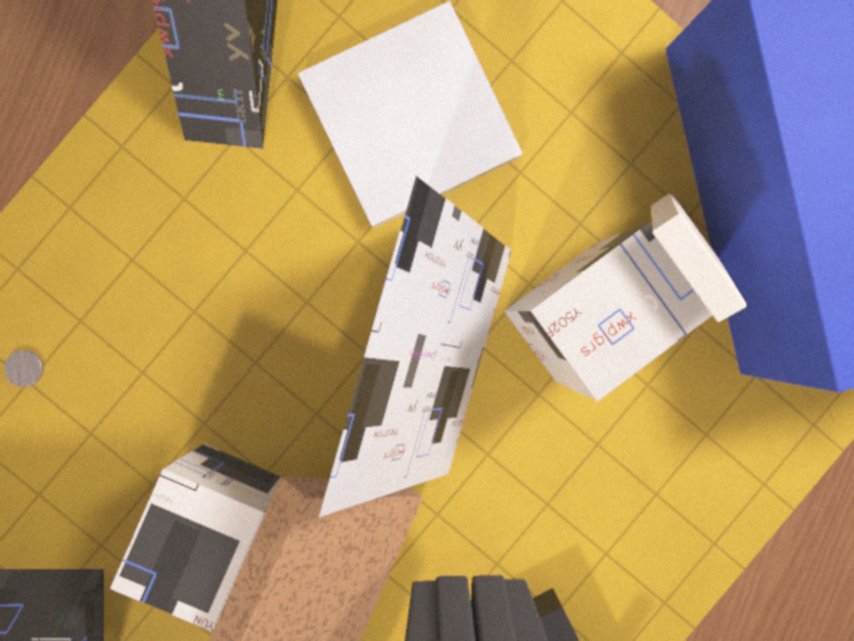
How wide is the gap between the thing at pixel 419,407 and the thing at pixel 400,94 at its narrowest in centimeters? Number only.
0.6
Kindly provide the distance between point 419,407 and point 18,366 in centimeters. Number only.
21.0
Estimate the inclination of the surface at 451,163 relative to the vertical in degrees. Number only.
90
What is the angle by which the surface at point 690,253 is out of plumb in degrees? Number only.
63
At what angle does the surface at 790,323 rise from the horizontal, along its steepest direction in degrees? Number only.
90
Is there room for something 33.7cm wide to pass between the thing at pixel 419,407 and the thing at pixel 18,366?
No.
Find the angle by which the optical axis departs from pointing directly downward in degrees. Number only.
2
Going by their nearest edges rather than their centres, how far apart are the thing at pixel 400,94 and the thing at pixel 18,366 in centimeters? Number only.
18.2
